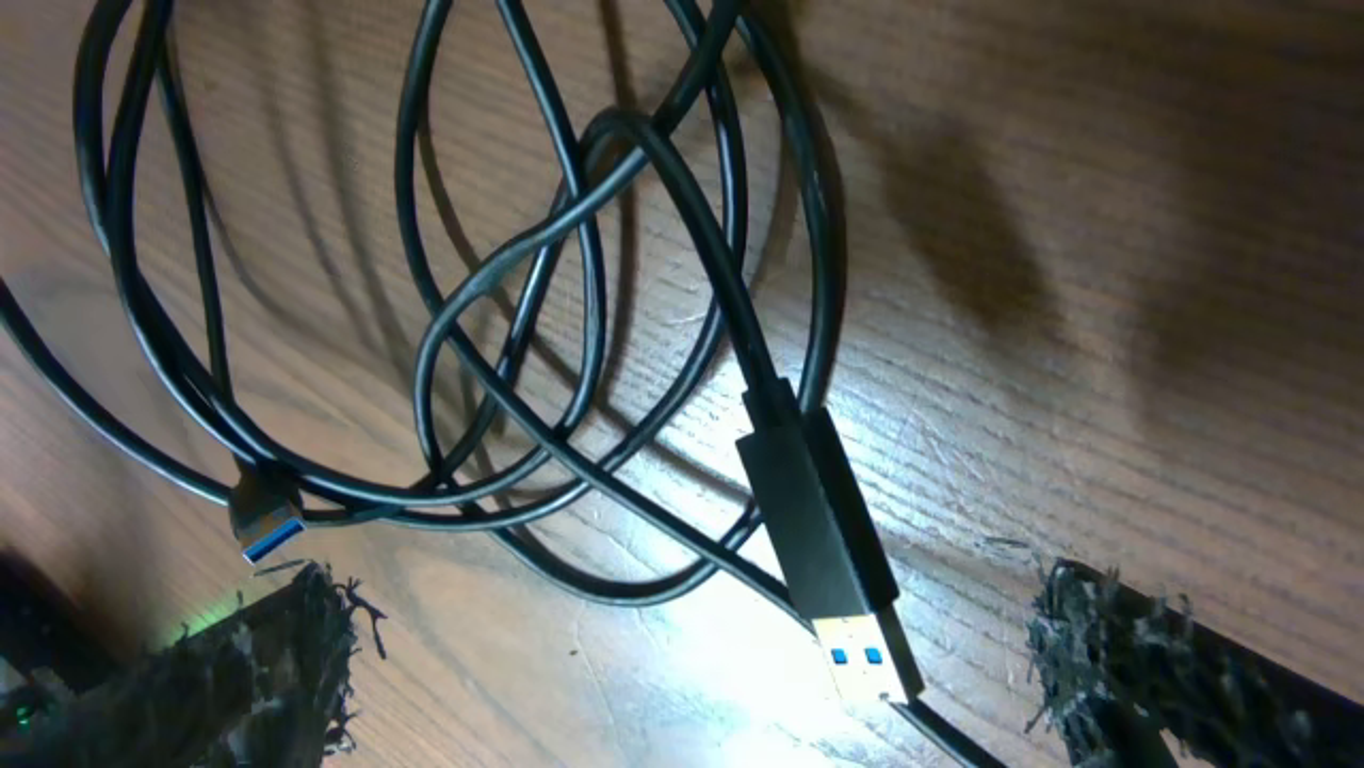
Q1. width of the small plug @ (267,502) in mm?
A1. 16 millimetres.

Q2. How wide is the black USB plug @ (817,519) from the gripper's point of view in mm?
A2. 14 millimetres.

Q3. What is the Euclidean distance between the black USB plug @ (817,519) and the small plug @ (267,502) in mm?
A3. 132 millimetres.

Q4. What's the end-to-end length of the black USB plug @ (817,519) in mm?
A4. 46 millimetres.

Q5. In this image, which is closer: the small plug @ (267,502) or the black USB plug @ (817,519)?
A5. The black USB plug.

